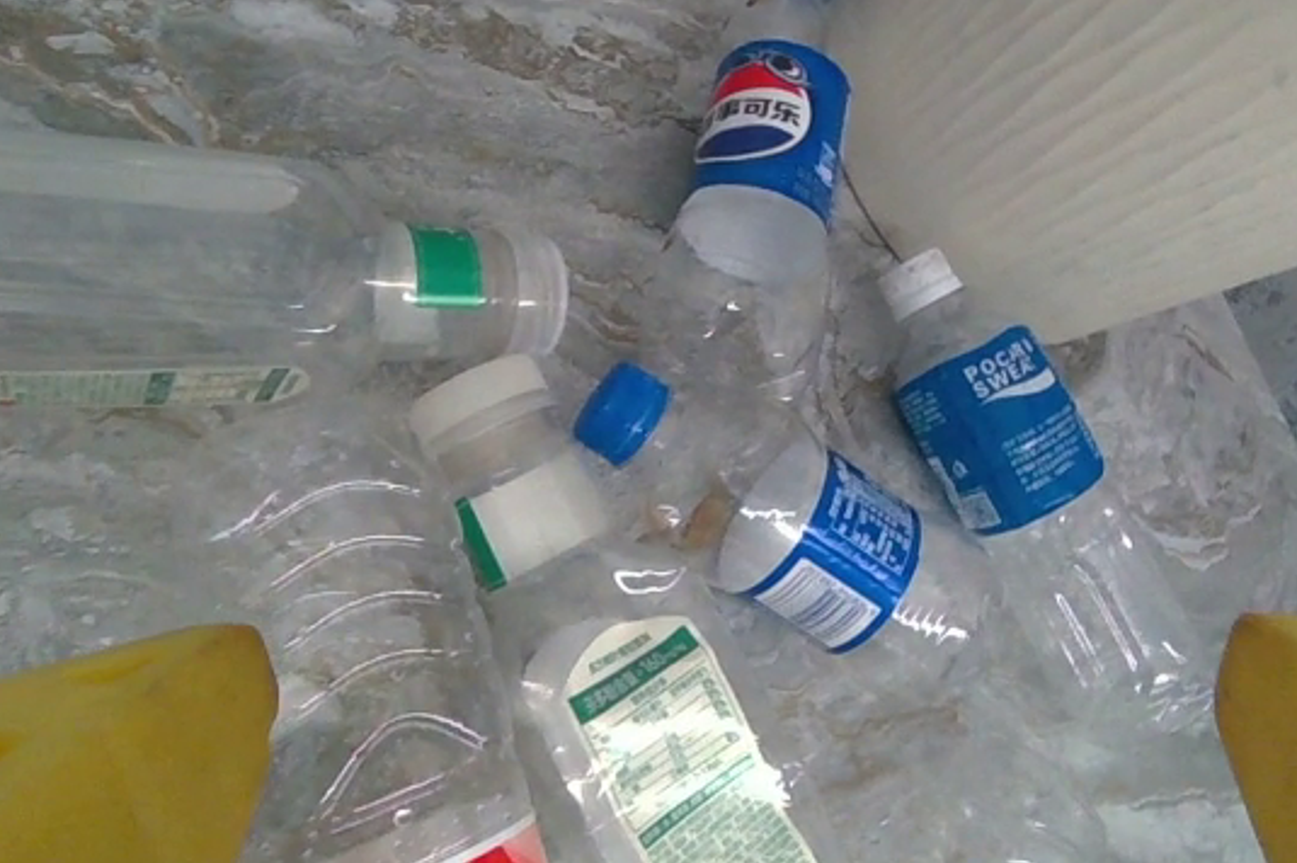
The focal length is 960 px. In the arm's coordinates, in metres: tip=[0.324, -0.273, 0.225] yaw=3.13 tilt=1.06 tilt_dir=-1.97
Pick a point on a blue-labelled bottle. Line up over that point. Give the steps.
Blue-labelled bottle: pixel (992, 418)
Spot straight below the gripper: (306, 764)
Error right in the image ≈ 0.216 m
Error up in the image ≈ 0.127 m
Image right, in the arm's axes = (cos(yaw), sin(yaw)) = (cos(3.13), sin(3.13)) = (-1.000, 0.012)
Image up, in the arm's axes = (-sin(yaw), cos(yaw)) = (-0.012, -1.000)
Move = error right × image right + error up × image up = 0.216 × (-1.000, 0.012) + 0.127 × (-0.012, -1.000) = (-0.218, -0.124) m
Goal = tip + move = (0.324, -0.273) + (-0.218, -0.124) = (0.106, -0.397) m
Length of the move = √((-0.218)² + (-0.124)²) = 0.251 m
Lined up before moving (within 0.02 m)? 0.251 ≥ 0.02, so no
